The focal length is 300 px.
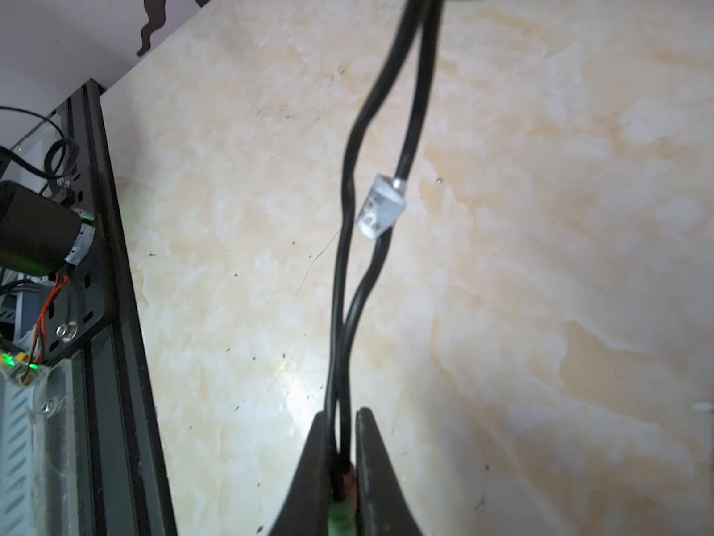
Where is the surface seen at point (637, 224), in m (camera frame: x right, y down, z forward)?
(0.132, -0.020, 0.149)

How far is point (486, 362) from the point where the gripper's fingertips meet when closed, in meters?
0.084

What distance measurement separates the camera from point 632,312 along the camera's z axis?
138 millimetres

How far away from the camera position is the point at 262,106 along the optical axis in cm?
26.9

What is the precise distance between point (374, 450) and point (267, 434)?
0.114m

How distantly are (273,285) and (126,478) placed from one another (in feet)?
0.459

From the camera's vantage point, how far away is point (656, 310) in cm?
13.6

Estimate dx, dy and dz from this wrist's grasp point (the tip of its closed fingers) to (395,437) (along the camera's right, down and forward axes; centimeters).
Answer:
(2.4, 3.0, 5.2)

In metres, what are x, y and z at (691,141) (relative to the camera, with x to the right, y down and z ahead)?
(0.164, -0.058, 0.154)

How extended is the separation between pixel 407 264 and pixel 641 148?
0.429ft

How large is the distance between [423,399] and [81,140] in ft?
1.568

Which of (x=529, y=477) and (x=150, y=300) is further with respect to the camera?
(x=150, y=300)

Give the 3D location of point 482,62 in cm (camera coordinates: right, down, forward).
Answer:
(8.7, -13.5, 20.9)

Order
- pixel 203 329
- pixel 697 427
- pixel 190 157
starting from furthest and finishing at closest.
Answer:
1. pixel 190 157
2. pixel 203 329
3. pixel 697 427

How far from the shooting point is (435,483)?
138mm

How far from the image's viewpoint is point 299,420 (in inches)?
6.49

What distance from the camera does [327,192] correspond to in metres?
0.212

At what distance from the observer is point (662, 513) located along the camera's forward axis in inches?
4.60

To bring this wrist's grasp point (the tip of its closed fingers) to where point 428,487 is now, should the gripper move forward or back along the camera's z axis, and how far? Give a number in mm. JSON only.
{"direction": "forward", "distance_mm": 42}

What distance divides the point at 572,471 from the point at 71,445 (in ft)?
0.958

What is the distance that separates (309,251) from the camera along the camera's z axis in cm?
19.9

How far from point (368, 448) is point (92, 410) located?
0.786ft

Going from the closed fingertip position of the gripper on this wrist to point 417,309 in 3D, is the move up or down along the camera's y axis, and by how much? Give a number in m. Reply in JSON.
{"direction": "up", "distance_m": 0.025}

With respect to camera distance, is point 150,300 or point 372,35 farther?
point 372,35

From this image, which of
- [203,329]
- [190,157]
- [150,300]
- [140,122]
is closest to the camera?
[203,329]

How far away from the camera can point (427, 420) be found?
0.484 feet

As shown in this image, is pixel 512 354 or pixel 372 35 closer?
pixel 512 354
